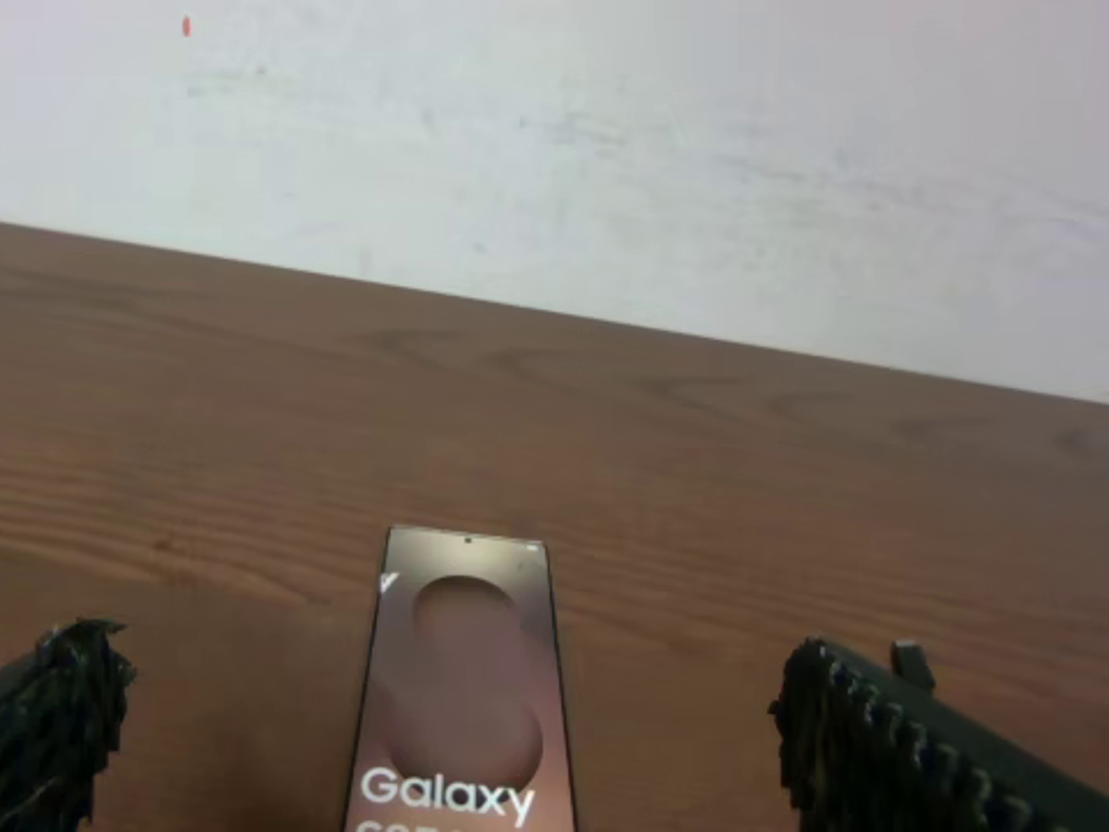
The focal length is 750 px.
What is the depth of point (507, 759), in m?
0.27
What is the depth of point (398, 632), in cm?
30.6
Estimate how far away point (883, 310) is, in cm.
61.4
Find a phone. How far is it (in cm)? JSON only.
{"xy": [458, 770], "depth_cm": 25.8}
